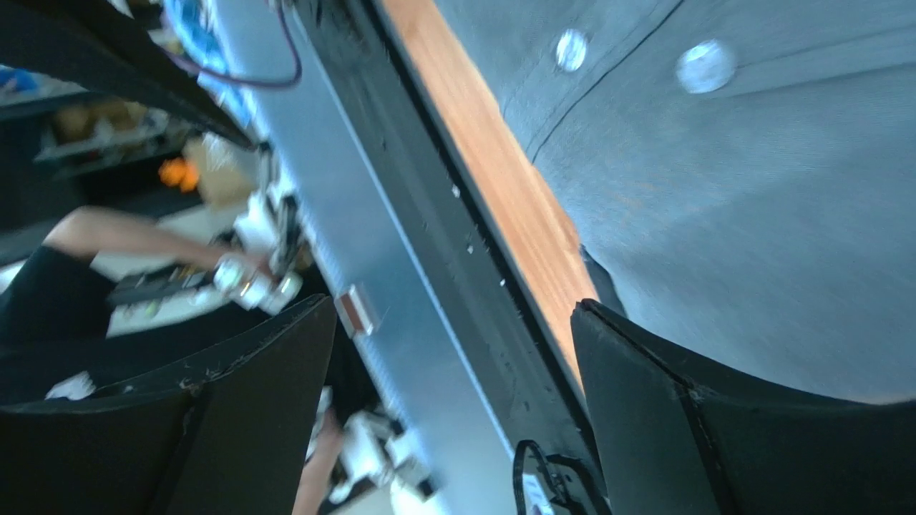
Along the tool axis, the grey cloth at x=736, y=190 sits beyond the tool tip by 1.7cm.
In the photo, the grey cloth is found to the right of the gripper.
